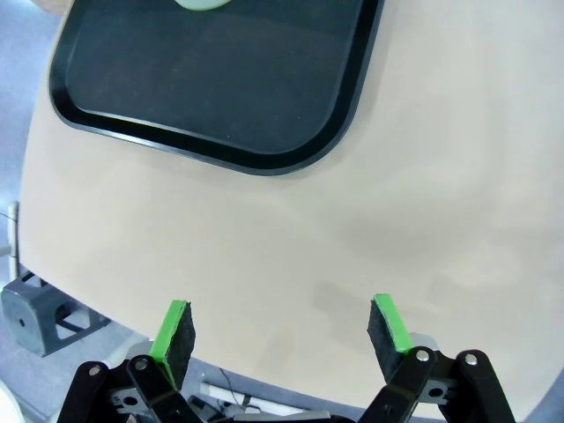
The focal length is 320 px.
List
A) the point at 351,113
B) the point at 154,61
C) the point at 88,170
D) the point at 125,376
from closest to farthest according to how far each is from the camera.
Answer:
the point at 125,376 < the point at 351,113 < the point at 154,61 < the point at 88,170

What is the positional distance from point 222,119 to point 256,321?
15.1cm

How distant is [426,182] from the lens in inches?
8.04

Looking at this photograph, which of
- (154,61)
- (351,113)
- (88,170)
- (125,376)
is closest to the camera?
(125,376)

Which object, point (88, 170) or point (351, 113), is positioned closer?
point (351, 113)

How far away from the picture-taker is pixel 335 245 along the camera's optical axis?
219 millimetres

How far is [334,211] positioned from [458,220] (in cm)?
9.2

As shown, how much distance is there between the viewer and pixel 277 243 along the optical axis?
0.224 metres

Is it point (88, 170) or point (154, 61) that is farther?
point (88, 170)

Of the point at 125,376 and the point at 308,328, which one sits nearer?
the point at 125,376

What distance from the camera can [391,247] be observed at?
0.214 metres

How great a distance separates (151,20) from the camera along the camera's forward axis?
0.679ft

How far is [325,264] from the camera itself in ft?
0.727

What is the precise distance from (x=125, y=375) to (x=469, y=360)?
0.368 ft

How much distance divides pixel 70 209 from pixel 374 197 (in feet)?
0.836

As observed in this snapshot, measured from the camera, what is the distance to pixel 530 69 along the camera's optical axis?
17.9cm

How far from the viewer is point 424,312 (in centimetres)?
21.7

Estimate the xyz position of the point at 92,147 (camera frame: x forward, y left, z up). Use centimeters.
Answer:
(23.2, 15.9, 5.8)

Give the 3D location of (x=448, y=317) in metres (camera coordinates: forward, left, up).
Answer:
(0.216, -0.129, -0.078)

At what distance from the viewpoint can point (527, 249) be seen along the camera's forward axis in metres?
0.200

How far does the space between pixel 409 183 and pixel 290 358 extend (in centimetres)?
16.0

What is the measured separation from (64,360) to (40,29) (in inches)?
69.36

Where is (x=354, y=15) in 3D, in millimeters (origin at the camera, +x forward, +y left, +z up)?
(190, -52, 142)
